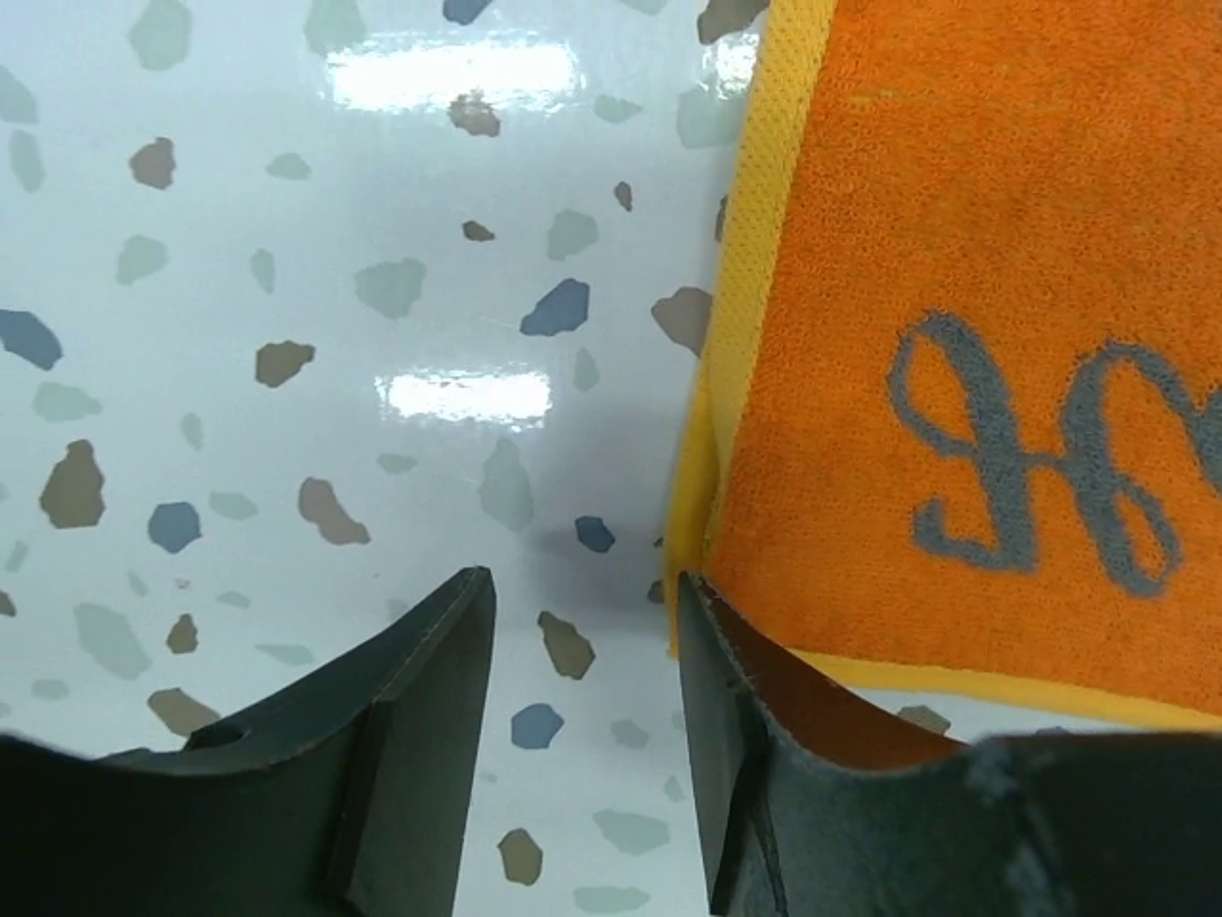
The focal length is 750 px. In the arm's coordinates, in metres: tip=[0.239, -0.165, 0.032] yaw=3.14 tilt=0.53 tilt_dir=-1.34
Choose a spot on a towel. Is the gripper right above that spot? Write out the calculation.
Towel: at (948, 482)
Spot straight below the gripper: (597, 547)
Gap right in the picture ≈ 0.070 m
Gap up in the picture ≈ 0.021 m
Picture right, in the arm's axes = (cos(yaw), sin(yaw)) = (cos(3.14), sin(3.14)) = (-1.000, 0.002)
Picture up, in the arm's axes = (-sin(yaw), cos(yaw)) = (-0.002, -1.000)
Move = gap right * picture right + gap up * picture up = 0.070 * (-1.000, 0.002) + 0.021 * (-0.002, -1.000) = (-0.070, -0.021) m
Goal = tip + move = (0.239, -0.165) + (-0.070, -0.021) = (0.169, -0.186) m
Distance to move = sqrt((-0.070)^2 + (-0.021)^2) = 0.073 m
Lined up (within 0.02 m)? 0.073 >= 0.02, so no
